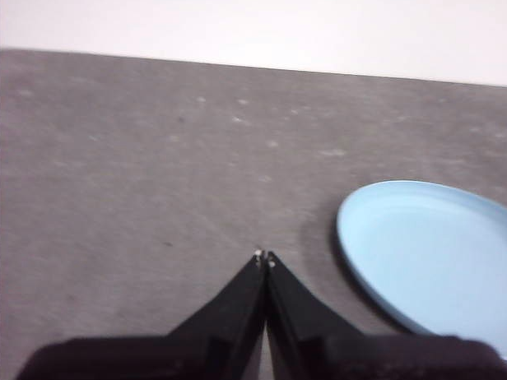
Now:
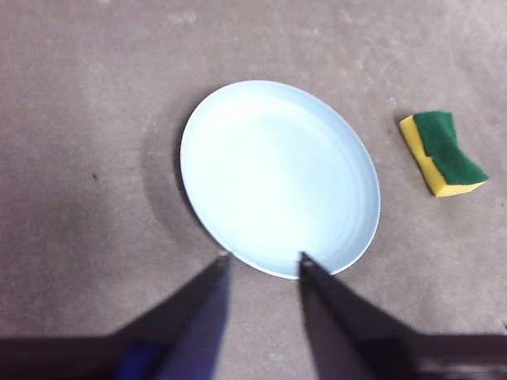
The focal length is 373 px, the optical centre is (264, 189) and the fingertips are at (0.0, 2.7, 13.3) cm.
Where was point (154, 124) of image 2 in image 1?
[311, 215]
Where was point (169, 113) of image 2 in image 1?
[324, 208]
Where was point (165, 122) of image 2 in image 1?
[321, 214]
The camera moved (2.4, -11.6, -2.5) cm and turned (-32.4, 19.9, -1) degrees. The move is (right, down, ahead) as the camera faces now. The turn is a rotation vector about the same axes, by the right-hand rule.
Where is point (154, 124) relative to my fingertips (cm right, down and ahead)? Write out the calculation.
In image 1: (311, 215)
Lens distortion: small
Without the rotation = (311, 215) rotated by (32.4, -19.9, 1) degrees = (175, -17)
Shift in y = -17 - 124 = -141 px
Pixels from centre = -17 - 189 = -206 px
Depth = (focal length * move down - pixels from centre * move ahead) / shift = (373 * (-11.6) - (-206) * (-2.5)) / (-141) = (-4326.8 - 515) / (-141) = -4841.8 / (-141) = 34.3 cm
Right of the camera = (x - centre x) * depth / focal length = (154 - 264) * 34.3 / 373 = -10.1 cm
Down from the camera = (y - centre y) * depth / focal length = (124 - 189) * 34.3 / 373 = -6.0 cm
Offset = (right, down, depth) - fingertips = (-10.1, -6.0, 34.3) - (0.0, 2.7, 13.3) = (-10.1, -8.7, 21.0) cm
Between the fingers? no
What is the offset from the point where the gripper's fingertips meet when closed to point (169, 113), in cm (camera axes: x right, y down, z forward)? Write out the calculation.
In image 1: (324, 208)
Lens distortion: small
Without the rotation = (324, 208) rotated by (32.4, -19.9, 1) degrees = (190, -25)
Shift in y = -25 - 113 = -138 px
Pixels from centre = -25 - 189 = -214 px
Depth = (focal length * move down - pixels from centre * move ahead) / shift = (373 * (-11.6) - (-214) * (-2.5)) / (-138) = (-4326.8 - 535) / (-138) = -4861.8 / (-138) = 35.2 cm
Right of the camera = (x - centre x) * depth / focal length = (169 - 264) * 35.2 / 373 = -9.0 cm
Down from the camera = (y - centre y) * depth / focal length = (113 - 189) * 35.2 / 373 = -7.2 cm
Offset = (right, down, depth) - fingertips = (-9.0, -7.2, 35.2) - (0.0, 2.7, 13.3) = (-9.0, -9.9, 21.9) cm
Between the fingers? no
